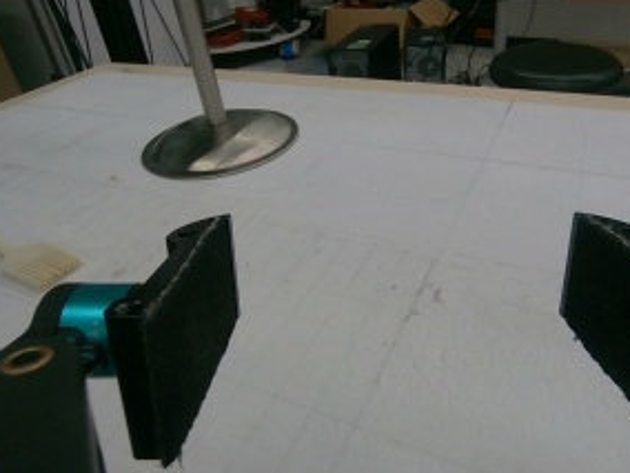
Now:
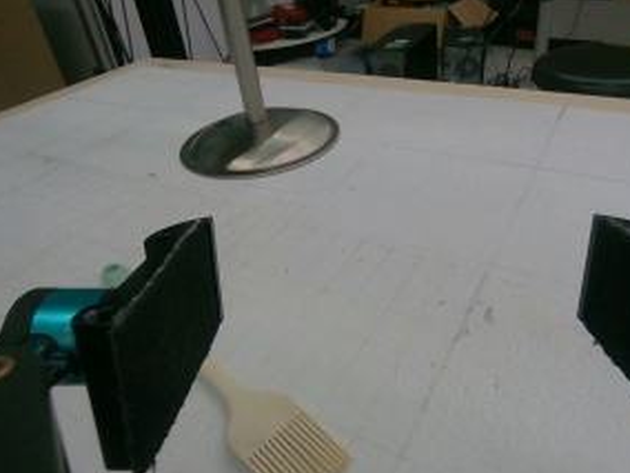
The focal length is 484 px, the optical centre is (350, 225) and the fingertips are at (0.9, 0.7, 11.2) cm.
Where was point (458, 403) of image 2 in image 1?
[407, 376]
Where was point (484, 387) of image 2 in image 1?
[431, 360]
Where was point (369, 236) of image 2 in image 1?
[326, 229]
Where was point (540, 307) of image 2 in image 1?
[484, 287]
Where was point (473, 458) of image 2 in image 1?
[420, 423]
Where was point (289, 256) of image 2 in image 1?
[250, 250]
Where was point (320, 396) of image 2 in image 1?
[280, 376]
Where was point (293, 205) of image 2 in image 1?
[254, 202]
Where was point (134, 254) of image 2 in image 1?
[99, 255]
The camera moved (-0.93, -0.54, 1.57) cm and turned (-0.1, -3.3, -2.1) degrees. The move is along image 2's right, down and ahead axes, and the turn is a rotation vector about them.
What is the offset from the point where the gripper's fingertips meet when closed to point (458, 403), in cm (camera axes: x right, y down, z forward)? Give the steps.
Match in image 1: (407, 376)
Lens distortion: small
Corrected for the turn = (407, 376) rotated by (0.1, 3.3, 2.1) degrees = (430, 379)
Shift in x = 430 − 458 = -28 px
Pixels from centre = 430 − 350 = 80 px
Depth = (focal length × move right − pixels from centre × move ahead) / shift = (484 × (-0.93) − 80 × 1.57) / (-28) = (-450.12 − 125.6) / (-28) = -575.72 / (-28) = 20.6 cm
Right of the camera = (x − centre x) × depth / focal length = (458 − 350) × 20.6 / 484 = 4.6 cm
Down from the camera = (y − centre y) × depth / focal length = (403 − 225) × 20.6 / 484 = 7.6 cm
From the fingertips = (right, down, depth) − fingertips = (4.6, 7.6, 20.6) − (0.9, 0.7, 11.2) = (3.7, 6.9, 9.4) cm
Is that point where the fingertips would close? no
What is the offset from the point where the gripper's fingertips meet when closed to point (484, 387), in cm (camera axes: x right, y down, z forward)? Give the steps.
Match in image 1: (431, 360)
Lens distortion: small
Corrected for the turn = (431, 360) rotated by (0.1, 3.3, 2.1) degrees = (455, 364)
Shift in x = 455 − 484 = -29 px
Pixels from centre = 455 − 350 = 105 px
Depth = (focal length × move right − pixels from centre × move ahead) / shift = (484 × (-0.93) − 105 × 1.57) / (-29) = (-450.12 − 164.85) / (-29) = -614.97 / (-29) = 21.2 cm
Right of the camera = (x − centre x) × depth / focal length = (484 − 350) × 21.2 / 484 = 5.9 cm
Down from the camera = (y − centre y) × depth / focal length = (387 − 225) × 21.2 / 484 = 7.1 cm
From the fingertips = (right, down, depth) − fingertips = (5.9, 7.1, 21.2) − (0.9, 0.7, 11.2) = (5.0, 6.4, 10.0) cm
Is that point where the fingertips would close? no
